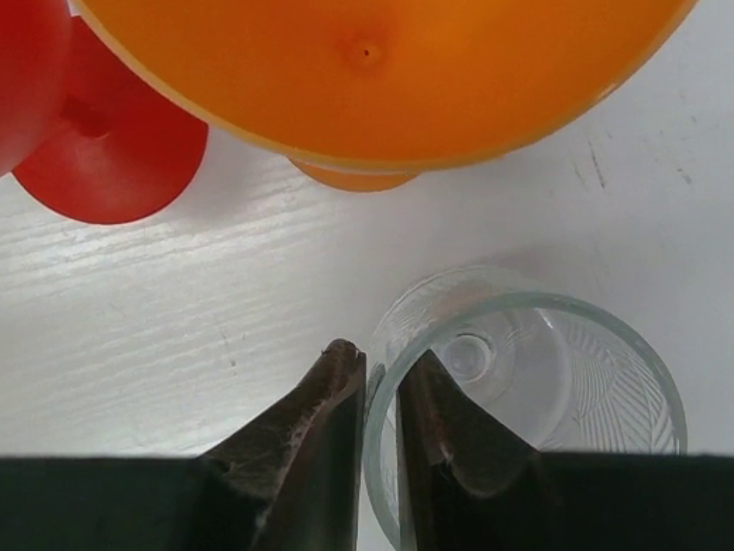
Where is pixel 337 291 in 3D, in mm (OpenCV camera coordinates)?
(-11, 6, 239)

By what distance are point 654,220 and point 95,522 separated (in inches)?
9.87

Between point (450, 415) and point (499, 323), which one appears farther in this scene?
point (499, 323)

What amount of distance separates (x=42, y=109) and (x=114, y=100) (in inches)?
4.42

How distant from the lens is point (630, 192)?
0.241m

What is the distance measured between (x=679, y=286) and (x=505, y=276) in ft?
0.246

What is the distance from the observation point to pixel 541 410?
193 mm

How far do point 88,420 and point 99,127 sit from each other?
0.112m

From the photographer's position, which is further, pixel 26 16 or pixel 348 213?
pixel 348 213

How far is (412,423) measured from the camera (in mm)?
100

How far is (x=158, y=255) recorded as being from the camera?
0.773ft

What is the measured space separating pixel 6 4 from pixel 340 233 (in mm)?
150

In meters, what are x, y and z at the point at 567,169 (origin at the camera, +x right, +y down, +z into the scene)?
(0.080, -0.042, 0.240)

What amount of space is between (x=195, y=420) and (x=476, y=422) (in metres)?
0.172

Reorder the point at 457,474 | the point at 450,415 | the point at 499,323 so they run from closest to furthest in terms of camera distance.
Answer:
the point at 457,474 → the point at 450,415 → the point at 499,323

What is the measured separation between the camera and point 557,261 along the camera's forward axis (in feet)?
0.795

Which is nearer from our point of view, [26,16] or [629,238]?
[26,16]

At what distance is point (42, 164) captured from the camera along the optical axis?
0.754 ft

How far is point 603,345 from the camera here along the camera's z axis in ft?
0.588

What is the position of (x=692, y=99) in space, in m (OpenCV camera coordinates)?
(0.131, -0.071, 0.240)

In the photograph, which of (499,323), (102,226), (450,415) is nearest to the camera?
(450,415)

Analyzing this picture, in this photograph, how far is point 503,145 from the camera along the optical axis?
7.5cm

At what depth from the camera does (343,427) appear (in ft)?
0.343
